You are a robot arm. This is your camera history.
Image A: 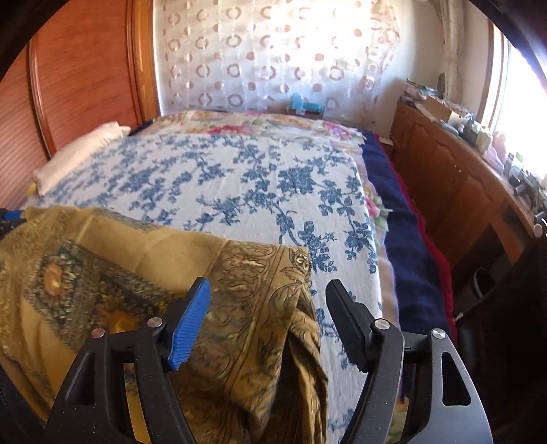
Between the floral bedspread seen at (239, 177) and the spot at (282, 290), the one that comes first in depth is the spot at (282, 290).
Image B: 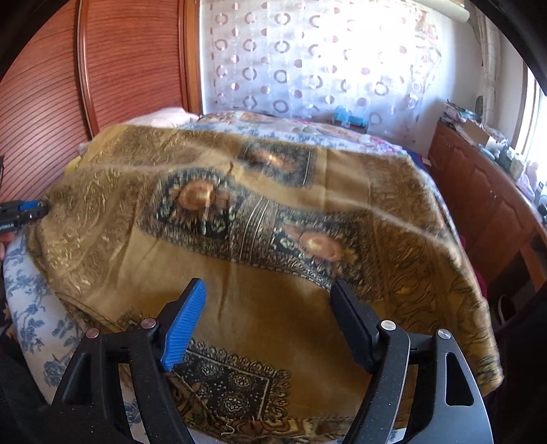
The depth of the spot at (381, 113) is 150 cm.
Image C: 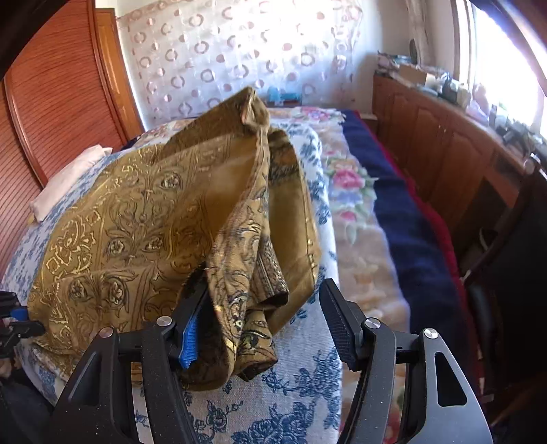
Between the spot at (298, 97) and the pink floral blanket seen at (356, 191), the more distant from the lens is the spot at (298, 97).
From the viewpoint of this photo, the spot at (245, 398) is 9 cm away.
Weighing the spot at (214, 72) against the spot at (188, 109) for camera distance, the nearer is the spot at (214, 72).
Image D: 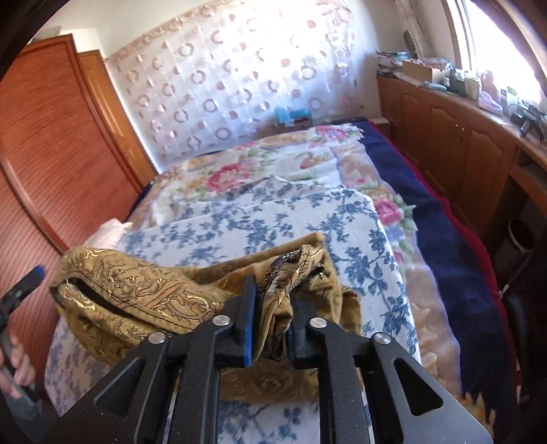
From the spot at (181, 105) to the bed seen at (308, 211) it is 194 cm.
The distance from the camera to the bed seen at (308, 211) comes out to 29 cm.
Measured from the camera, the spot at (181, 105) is 161 cm away.
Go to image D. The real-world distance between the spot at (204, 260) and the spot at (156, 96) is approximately 203 cm.
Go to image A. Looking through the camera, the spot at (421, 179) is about 120 cm away.
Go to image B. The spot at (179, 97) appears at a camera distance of 104 cm.
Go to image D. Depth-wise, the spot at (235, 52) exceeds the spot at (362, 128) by 25 cm.
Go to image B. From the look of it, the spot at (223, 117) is 121 cm from the camera.
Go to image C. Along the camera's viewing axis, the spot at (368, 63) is 133 cm out.
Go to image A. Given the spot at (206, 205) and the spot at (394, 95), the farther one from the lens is the spot at (394, 95).
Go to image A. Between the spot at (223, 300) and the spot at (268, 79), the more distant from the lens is the spot at (268, 79).
